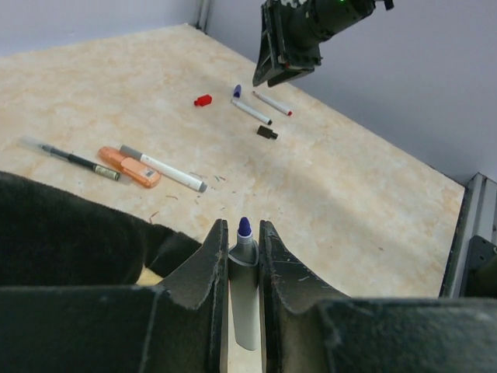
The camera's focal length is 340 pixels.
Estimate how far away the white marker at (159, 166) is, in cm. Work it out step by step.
Actual size ≈ 12.2 cm
Endpoints: (121, 148), (205, 189)
Apparent size = √((205 − 121)² + (189 − 148)²) = 93 px
Depth = focal length × actual size ÷ apparent size = 340 × 12.2 ÷ 93 = 44.6 cm
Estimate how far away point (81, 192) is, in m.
0.378
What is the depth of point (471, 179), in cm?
67.1
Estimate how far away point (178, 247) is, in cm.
31.0
